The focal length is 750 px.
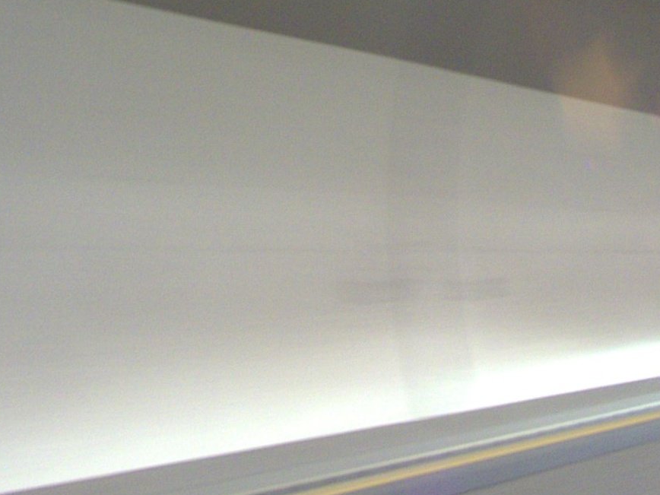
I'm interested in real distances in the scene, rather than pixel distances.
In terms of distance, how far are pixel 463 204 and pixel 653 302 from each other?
3.07 metres

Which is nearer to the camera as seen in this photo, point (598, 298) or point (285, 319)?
point (285, 319)

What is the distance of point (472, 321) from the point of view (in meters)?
6.87

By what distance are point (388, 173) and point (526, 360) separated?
222 cm

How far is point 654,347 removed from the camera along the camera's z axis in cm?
819

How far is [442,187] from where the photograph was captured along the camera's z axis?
22.4 feet

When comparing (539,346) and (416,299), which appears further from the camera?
(539,346)

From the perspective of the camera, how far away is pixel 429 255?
677cm

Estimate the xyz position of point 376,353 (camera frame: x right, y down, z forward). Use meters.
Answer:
(0.40, 0.84, 6.27)

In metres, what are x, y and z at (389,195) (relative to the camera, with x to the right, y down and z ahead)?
(0.53, -0.43, 6.53)

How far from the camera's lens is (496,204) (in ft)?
23.7

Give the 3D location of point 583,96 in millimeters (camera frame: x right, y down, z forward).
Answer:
(2659, -1539, 7641)

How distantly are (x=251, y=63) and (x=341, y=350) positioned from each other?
2233 mm

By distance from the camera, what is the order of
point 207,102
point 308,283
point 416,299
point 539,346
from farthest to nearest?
point 539,346
point 416,299
point 308,283
point 207,102

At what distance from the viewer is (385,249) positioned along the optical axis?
21.3 ft

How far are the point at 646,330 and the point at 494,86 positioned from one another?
11.1 ft

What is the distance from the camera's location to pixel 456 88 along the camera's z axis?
6.78m

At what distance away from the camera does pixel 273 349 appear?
5819 mm

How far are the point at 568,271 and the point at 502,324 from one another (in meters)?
1.17

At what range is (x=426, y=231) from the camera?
22.2ft

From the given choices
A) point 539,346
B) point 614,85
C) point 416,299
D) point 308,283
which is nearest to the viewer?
point 308,283

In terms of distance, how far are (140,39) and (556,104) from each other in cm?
412

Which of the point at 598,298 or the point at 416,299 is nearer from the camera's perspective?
the point at 416,299
